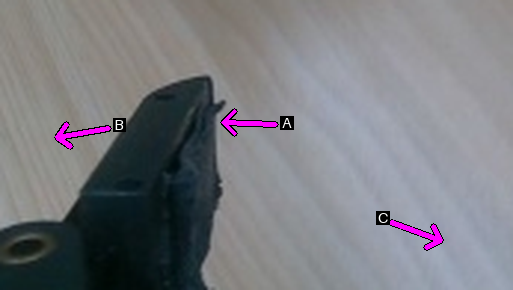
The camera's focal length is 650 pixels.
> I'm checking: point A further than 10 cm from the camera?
Yes.
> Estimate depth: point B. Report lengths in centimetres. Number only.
23.0
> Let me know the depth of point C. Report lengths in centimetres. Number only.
22.6
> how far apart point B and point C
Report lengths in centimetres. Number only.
13.8
